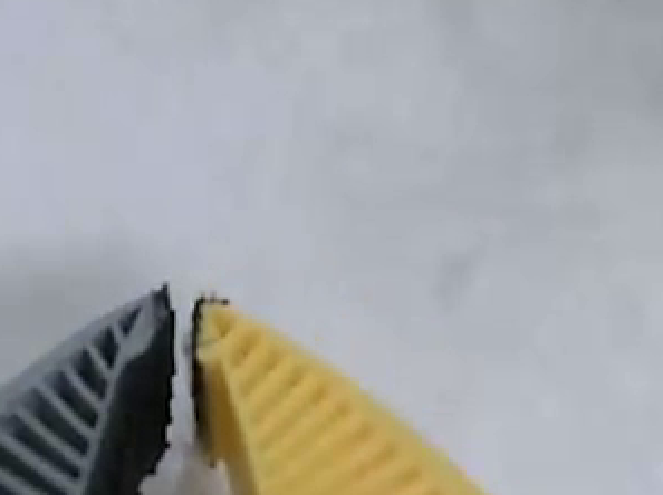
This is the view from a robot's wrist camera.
Which of the spot at column 306, row 212 and the spot at column 389, row 435 is the camera farther from?
spot at column 306, row 212
How much distance separates the camera from the spot at column 291, row 377? Measure in millimetres.
116
In this image, which is closer: the spot at column 12, row 440 or the spot at column 173, row 195?
spot at column 12, row 440
Can you measure the spot at column 291, row 377 to the spot at column 117, row 197? Measure in millimetres.
44
How much distance separates the camera from the spot at column 27, row 99? Measure in millimetres.
145
Estimate depth: the spot at column 117, row 197. Measure in millimetres.
143
